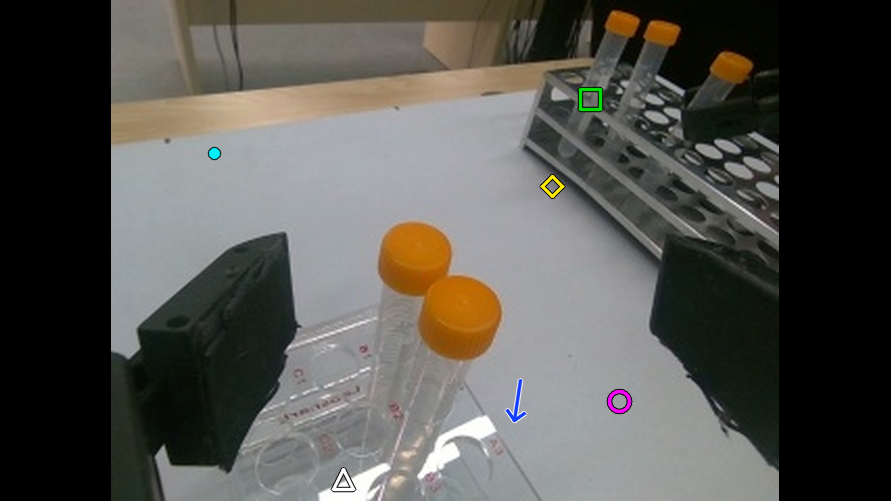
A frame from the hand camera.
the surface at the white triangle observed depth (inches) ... 5.1
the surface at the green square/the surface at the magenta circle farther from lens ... surface at the green square
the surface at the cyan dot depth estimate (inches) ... 13.1
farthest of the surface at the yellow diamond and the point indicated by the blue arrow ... surface at the yellow diamond
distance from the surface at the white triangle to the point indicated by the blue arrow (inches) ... 4.7
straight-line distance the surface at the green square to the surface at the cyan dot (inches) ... 11.4
